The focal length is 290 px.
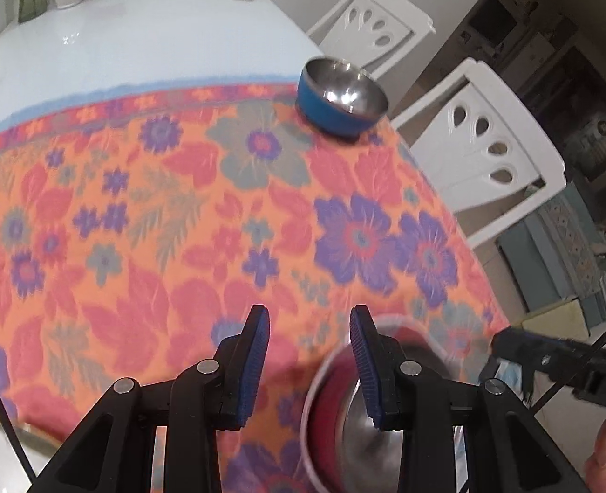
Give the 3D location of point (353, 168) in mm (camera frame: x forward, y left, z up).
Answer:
(335, -61, 94)

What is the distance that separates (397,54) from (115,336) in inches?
30.60

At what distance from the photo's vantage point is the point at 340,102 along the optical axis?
1.151ft

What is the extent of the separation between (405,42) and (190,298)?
2.439 feet

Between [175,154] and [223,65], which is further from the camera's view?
[223,65]

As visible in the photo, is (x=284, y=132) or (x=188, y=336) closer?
(x=188, y=336)

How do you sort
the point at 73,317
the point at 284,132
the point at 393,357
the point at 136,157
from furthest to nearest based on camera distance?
the point at 284,132
the point at 136,157
the point at 73,317
the point at 393,357

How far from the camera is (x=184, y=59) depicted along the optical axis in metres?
0.338

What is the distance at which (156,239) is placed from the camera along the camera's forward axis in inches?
8.51

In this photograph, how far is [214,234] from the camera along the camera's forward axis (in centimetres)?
23.8

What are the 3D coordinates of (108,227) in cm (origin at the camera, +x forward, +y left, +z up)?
(20.3, 16.6, 1.5)

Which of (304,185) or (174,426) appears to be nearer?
(174,426)

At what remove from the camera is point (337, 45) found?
708 millimetres

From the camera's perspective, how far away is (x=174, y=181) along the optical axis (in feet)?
0.801

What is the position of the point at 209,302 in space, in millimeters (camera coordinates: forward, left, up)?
(212, 73, -44)

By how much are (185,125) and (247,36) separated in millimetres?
305

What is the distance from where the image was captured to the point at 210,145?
10.88 inches

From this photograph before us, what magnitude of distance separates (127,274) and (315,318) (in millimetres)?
160

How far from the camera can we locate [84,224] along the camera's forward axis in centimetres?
19.5

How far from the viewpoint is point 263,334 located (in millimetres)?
109

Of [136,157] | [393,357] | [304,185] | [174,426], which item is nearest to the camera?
[174,426]

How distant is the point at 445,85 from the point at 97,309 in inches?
29.76

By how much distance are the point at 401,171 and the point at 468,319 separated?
0.212 meters
